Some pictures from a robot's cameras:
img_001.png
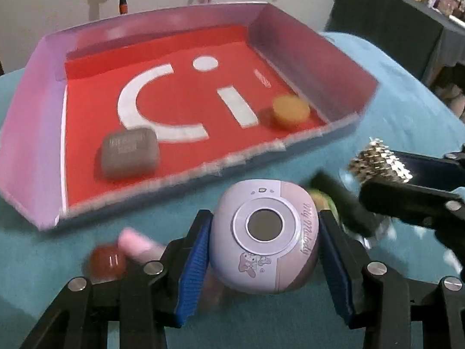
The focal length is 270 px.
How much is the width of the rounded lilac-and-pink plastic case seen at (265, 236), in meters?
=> 0.042 m.
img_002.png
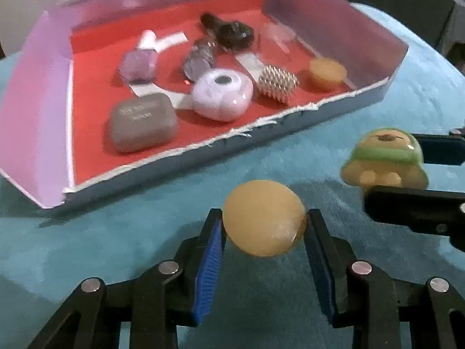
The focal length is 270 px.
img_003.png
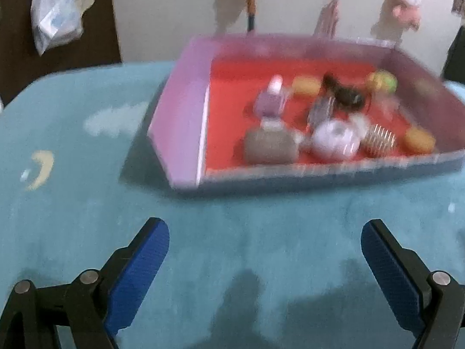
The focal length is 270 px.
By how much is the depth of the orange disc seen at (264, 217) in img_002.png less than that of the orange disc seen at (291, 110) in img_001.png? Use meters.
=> 0.146 m.
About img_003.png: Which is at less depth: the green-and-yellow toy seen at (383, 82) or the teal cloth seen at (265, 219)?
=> The teal cloth.
